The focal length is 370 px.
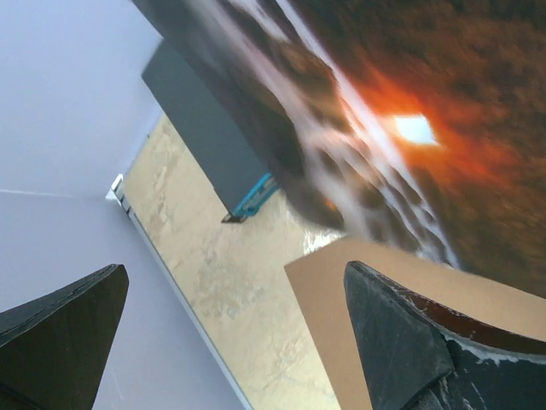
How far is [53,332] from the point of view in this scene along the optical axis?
8.9 cm

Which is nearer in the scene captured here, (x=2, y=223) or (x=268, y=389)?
(x=268, y=389)

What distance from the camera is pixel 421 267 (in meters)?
0.363

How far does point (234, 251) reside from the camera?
1.621 ft

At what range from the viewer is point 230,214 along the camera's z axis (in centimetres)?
44.5

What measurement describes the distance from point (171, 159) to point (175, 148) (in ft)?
0.064

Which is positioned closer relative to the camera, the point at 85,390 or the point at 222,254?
the point at 85,390

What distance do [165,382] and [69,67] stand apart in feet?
1.445

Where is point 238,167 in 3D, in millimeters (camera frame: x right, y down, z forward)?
(-42, -44, 441)

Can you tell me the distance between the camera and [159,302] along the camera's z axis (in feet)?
1.877

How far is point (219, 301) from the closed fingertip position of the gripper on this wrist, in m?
0.377

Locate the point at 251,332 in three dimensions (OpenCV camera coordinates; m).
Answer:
(-0.029, 0.165, 0.472)

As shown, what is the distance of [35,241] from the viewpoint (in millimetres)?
515

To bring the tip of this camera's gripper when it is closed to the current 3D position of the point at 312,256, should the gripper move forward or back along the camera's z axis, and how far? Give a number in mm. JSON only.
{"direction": "forward", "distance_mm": 281}

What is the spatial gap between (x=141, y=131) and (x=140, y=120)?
0.071ft

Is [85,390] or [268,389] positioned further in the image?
[268,389]

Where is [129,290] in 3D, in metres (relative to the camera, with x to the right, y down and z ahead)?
(-0.223, 0.133, 0.554)

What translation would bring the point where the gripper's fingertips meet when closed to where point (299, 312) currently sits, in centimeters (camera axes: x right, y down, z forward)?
(4.7, 10.0, 28.6)

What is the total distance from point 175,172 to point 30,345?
0.504 metres

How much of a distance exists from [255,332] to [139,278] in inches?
9.14

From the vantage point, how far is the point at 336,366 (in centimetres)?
40.4

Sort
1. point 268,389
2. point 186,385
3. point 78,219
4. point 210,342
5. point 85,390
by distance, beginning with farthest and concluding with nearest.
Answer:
1. point 78,219
2. point 210,342
3. point 186,385
4. point 268,389
5. point 85,390

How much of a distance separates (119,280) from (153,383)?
1.296ft

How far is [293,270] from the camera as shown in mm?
441

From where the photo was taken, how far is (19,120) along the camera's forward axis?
48.8 centimetres

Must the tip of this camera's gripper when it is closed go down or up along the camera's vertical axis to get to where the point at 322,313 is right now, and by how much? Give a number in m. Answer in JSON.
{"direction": "down", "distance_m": 0.096}

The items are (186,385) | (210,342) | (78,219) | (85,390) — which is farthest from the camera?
(78,219)
